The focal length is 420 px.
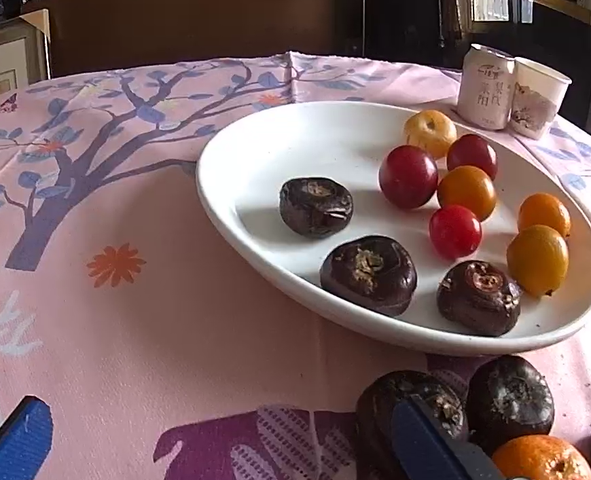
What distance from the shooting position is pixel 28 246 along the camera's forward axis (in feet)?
0.712

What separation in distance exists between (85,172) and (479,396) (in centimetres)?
29.9

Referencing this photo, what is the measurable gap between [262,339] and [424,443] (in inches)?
3.98

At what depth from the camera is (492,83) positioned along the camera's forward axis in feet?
1.336

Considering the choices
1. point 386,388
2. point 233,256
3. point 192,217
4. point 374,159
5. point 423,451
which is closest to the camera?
point 423,451

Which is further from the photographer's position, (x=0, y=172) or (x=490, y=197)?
(x=0, y=172)

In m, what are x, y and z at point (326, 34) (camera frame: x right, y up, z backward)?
(0.109, 0.592, -1.108)

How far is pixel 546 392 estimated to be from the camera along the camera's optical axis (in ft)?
0.470

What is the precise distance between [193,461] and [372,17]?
1.164m

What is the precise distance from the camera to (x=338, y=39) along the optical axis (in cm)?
112.0

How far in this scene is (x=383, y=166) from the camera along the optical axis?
0.833 ft

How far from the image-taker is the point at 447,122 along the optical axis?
1.016 ft

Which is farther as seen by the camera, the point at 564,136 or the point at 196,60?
the point at 196,60

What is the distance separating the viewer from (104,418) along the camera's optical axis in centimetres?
14.0

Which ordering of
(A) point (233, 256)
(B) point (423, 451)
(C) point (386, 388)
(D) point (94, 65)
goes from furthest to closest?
1. (D) point (94, 65)
2. (A) point (233, 256)
3. (C) point (386, 388)
4. (B) point (423, 451)

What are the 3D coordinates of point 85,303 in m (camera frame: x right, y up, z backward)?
(-0.104, -0.030, -0.187)

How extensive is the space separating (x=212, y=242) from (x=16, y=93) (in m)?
0.457

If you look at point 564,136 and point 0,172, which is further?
point 564,136

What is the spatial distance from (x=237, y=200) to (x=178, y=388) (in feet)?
0.382

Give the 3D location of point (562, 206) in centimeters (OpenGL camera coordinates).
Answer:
(17.3, 2.6, -22.8)

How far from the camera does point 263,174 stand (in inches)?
10.69

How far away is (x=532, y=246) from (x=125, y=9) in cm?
113.6

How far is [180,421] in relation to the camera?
144 mm
